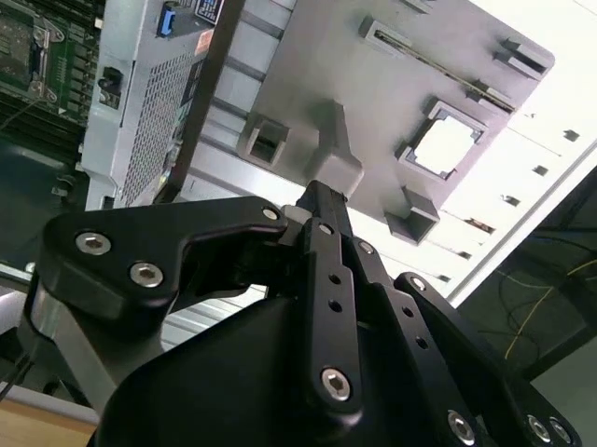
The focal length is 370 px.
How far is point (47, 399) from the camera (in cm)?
93.0
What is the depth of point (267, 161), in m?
0.33
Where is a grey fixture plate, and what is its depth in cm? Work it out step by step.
Position in the image: (324, 62)
Endpoints: (280, 45), (491, 141)
Apparent size = √((491 - 280)² + (141 - 45)²) = 232 px
Actual size ≈ 21.4 cm
Distance from the camera = focal length · actual size / apparent size = 370 · 21.4 / 232 = 34.1 cm
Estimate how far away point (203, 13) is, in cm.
27.3
